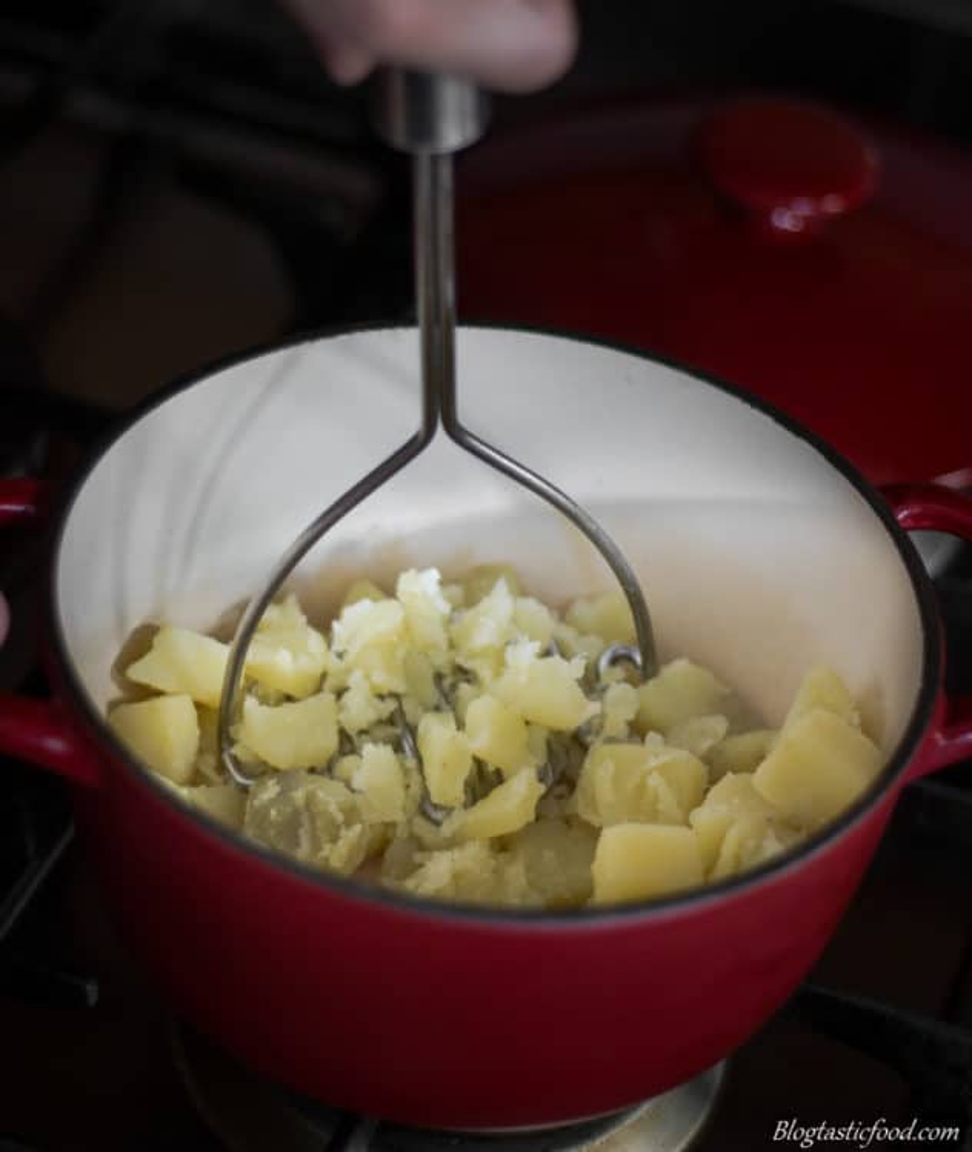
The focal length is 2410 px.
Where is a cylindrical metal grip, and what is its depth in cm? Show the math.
Location: (428, 111)
Edges: (376, 102), (486, 120)
Size in the image = √((486 - 376)² + (120 - 102)²) = 111 px
True size ≈ 2.6 cm
Distance from the camera = focal length · true size / size in the image = 2410 · 2.6 / 111 = 56.5 cm
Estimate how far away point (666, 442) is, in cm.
68.8
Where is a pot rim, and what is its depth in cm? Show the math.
Location: (483, 911)
Edges: (46, 615), (926, 726)
Size in the image = √((926 - 46)² + (726 - 615)²) = 887 px
True size ≈ 20.2 cm
Distance from the camera = focal length · true size / size in the image = 2410 · 20.2 / 887 = 54.9 cm
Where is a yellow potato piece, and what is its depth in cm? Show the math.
Location: (311, 822)
Edges: (248, 794), (379, 849)
Size in the image = √((379 - 248)² + (849 - 794)²) = 142 px
True size ≈ 3.7 cm
Distance from the camera = focal length · true size / size in the image = 2410 · 3.7 / 142 = 62.8 cm
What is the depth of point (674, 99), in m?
0.853
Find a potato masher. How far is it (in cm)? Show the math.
Location: (432, 149)
Edges: (248, 783), (451, 82)
Size in the image = √((451 - 248)² + (783 - 82)²) = 730 px
True size ≈ 17.7 cm
Distance from the camera = focal length · true size / size in the image = 2410 · 17.7 / 730 = 58.4 cm
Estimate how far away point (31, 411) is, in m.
0.800
